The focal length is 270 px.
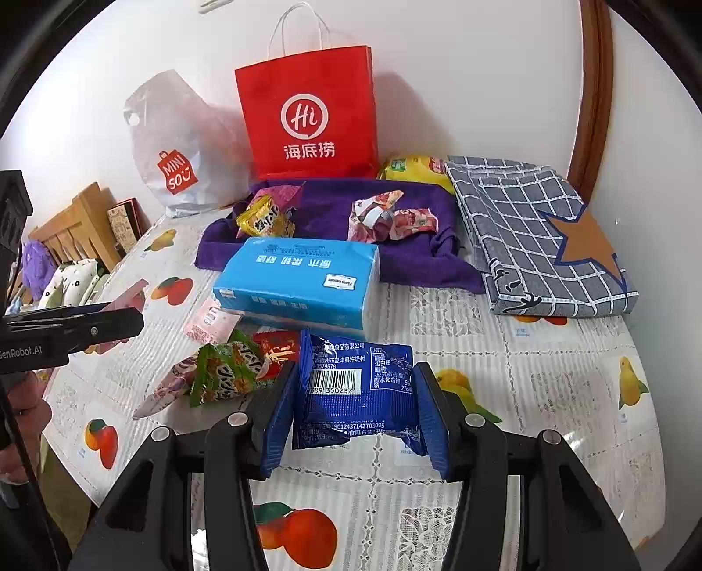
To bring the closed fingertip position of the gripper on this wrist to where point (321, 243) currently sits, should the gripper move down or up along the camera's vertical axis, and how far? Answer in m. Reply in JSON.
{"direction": "up", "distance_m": 0.092}

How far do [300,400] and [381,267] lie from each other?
0.217 m

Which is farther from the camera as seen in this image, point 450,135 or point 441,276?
point 450,135

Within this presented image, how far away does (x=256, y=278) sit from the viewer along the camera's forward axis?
0.797 feet

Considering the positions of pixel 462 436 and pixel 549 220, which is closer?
pixel 462 436

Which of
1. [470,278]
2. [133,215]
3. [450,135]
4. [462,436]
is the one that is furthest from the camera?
[133,215]

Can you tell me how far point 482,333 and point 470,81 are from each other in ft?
1.573

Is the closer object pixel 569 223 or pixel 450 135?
pixel 569 223

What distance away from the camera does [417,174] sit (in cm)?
43.1

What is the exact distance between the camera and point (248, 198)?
0.424 meters

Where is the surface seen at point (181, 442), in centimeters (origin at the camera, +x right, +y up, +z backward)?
(-5.5, -4.5, -6.3)

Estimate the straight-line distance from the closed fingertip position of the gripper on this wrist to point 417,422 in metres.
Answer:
0.042

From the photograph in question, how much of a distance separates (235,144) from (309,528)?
23.29 inches

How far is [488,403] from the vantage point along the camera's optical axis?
20.3cm

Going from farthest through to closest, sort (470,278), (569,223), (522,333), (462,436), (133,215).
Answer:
(133,215) → (569,223) → (470,278) → (522,333) → (462,436)

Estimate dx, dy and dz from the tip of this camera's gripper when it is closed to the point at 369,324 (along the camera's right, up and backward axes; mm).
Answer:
(11, 13, -128)

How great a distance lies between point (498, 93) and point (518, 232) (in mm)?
322

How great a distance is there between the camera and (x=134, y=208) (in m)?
0.645

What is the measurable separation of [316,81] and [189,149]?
0.255 m

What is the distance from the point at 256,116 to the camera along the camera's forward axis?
0.368 metres

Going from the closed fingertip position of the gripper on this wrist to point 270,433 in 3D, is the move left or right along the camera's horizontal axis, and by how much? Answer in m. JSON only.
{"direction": "left", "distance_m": 0.027}

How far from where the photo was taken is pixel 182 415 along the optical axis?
0.201m

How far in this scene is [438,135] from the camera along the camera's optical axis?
1.515 feet

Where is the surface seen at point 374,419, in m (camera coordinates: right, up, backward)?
(0.006, -0.044, -0.092)

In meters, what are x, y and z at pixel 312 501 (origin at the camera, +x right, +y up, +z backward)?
(-0.033, -0.151, -0.159)

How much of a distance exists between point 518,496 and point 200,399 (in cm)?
28.0

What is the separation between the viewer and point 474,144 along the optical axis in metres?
0.458
